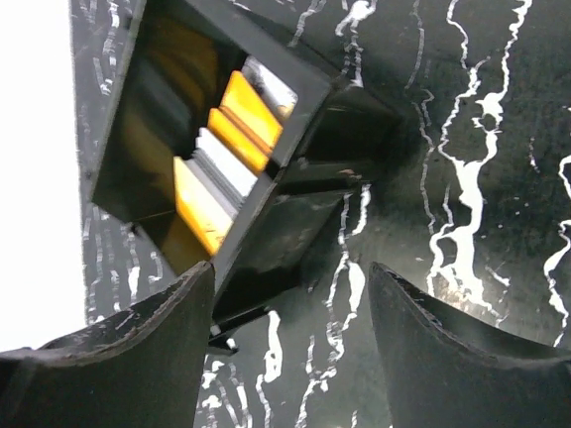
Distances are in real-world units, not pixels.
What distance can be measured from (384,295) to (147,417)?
0.076 m

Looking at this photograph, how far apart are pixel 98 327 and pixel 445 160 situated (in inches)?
5.93

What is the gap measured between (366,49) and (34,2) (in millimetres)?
375

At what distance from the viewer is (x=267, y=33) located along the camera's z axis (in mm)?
132

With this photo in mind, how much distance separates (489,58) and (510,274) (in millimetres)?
90

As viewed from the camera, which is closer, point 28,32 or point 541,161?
point 541,161

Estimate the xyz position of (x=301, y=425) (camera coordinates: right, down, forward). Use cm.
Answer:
(1.1, 13.8, 24.8)

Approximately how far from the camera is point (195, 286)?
0.391 feet

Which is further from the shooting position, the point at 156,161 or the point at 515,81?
the point at 156,161

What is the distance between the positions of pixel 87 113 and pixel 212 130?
22.3 centimetres

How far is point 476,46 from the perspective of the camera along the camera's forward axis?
0.524 ft

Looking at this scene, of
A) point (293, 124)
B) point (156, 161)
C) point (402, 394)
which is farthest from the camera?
point (156, 161)

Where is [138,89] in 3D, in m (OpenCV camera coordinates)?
(-0.076, -0.065, 0.205)

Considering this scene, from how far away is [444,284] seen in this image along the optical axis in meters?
0.178

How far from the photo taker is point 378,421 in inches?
8.25

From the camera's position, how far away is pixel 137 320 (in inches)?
3.59

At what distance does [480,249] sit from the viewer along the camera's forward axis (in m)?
0.167

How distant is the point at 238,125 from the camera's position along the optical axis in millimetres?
226

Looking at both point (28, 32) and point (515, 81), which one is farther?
point (28, 32)

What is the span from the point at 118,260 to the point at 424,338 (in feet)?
1.183

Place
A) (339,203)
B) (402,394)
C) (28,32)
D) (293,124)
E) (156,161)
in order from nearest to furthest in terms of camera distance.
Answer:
(402,394) < (293,124) < (339,203) < (156,161) < (28,32)

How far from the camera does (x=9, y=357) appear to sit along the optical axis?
4.5cm

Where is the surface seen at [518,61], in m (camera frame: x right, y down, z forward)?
(0.092, -0.060, 0.150)
